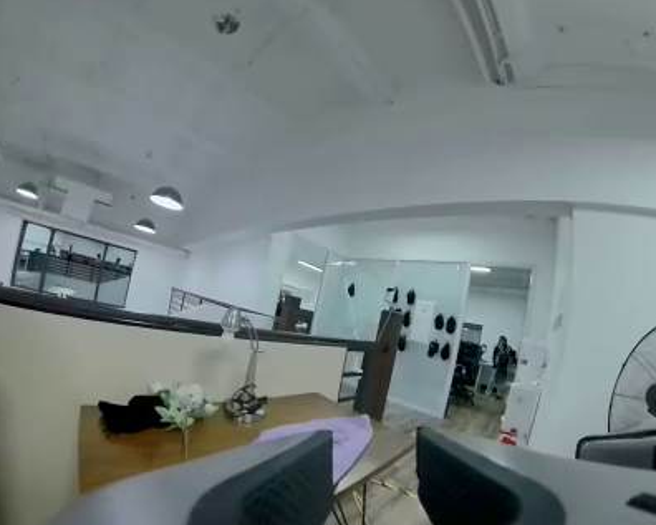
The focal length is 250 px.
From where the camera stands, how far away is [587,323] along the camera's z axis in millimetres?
915

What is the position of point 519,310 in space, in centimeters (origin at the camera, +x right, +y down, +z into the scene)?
(320.3, 71.2, 340.1)

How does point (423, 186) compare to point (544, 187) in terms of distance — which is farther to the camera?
point (423, 186)

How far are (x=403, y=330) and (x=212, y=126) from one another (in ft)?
13.918

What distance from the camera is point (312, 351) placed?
120.9cm

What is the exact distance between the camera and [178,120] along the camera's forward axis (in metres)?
3.251

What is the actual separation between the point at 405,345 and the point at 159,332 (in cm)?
359.9

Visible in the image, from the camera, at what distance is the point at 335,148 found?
3025mm

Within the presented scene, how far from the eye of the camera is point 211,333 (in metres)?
0.873

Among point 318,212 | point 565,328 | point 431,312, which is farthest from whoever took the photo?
point 431,312

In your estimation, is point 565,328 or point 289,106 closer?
point 565,328

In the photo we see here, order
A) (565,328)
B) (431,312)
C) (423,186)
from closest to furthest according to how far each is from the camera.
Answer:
(565,328) < (423,186) < (431,312)

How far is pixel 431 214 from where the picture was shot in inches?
79.98

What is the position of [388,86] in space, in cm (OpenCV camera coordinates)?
(60.2, -200.5, 255.6)

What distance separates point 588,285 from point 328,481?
5.646ft

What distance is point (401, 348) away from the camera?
3.693 meters

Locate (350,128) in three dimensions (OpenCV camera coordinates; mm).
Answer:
(232, -1654, 2971)

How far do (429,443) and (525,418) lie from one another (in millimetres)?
2754

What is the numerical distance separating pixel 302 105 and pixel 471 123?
215.9cm

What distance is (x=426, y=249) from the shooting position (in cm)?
391.4

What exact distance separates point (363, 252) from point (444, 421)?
10.762 feet

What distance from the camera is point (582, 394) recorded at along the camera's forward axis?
79.5cm

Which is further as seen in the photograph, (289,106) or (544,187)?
(289,106)
